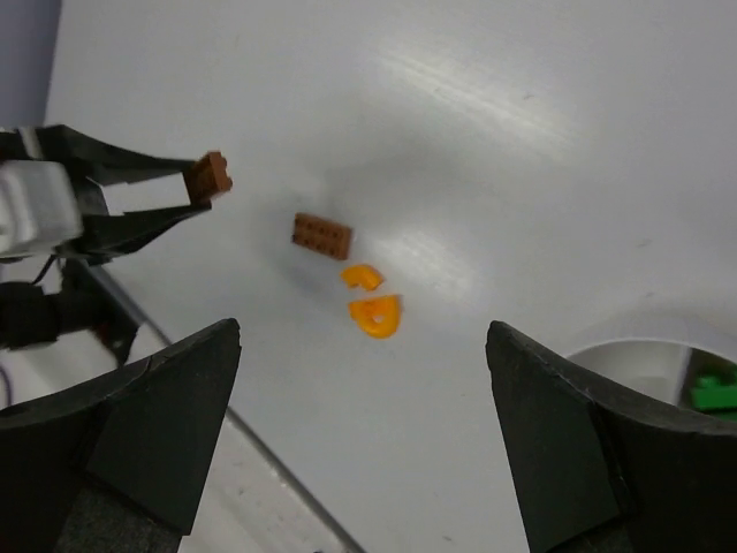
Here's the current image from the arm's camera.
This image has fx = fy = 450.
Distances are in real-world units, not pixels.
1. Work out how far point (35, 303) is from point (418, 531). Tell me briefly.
Around 22.0 inches, point to point.
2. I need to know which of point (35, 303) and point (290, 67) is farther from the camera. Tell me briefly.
It would be point (35, 303).
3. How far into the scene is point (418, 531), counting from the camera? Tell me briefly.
Close to 17.0 inches.
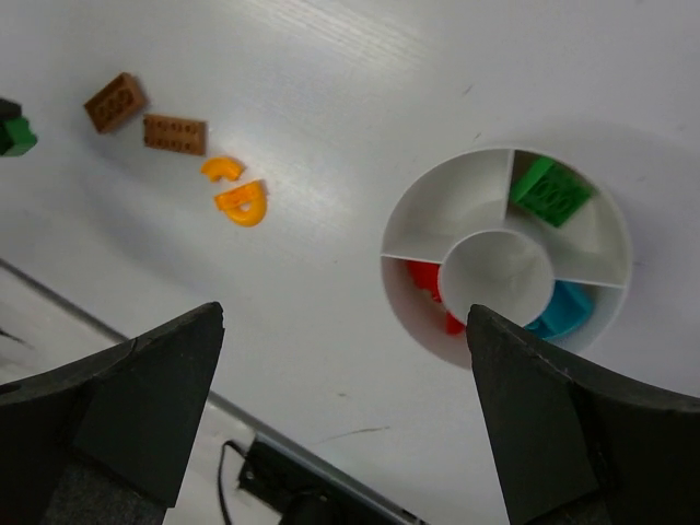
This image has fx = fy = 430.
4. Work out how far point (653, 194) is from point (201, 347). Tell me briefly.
Around 12.8 inches, point to point.
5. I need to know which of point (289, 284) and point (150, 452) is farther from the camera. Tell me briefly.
It would be point (289, 284).
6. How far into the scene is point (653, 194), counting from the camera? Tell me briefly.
Close to 12.2 inches.
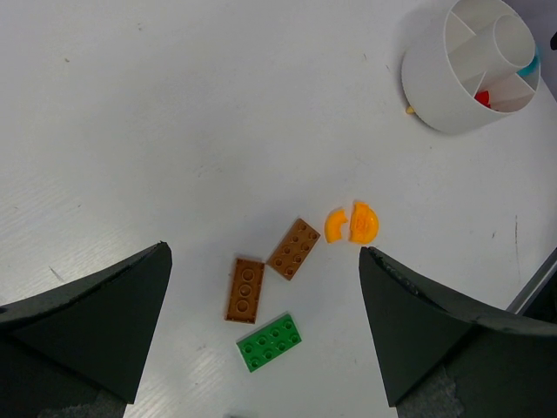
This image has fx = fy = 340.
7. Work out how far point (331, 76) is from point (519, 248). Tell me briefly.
Around 14.6 inches, point to point.
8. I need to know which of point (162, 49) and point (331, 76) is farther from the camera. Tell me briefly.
It would be point (331, 76).
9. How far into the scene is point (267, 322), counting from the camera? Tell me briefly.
Close to 14.4 inches.
